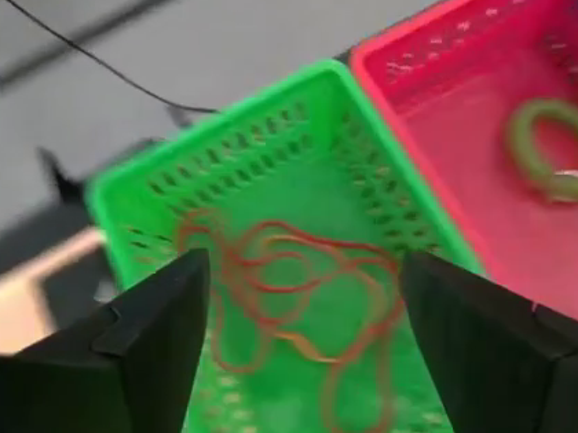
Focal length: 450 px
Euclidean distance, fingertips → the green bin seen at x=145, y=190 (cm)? 10.2 cm
